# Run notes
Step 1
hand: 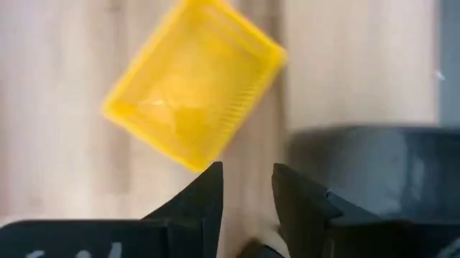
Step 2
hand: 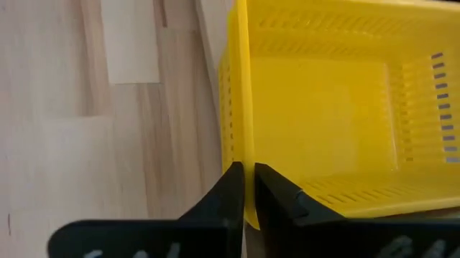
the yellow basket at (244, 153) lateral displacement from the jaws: left: 0.3 centimeters
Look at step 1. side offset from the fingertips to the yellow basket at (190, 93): left: 5.7 centimeters
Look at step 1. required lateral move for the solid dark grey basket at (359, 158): right
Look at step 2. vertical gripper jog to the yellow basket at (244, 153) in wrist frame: up: 1.0 centimeters
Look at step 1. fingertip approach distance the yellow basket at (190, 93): 18.6 centimeters
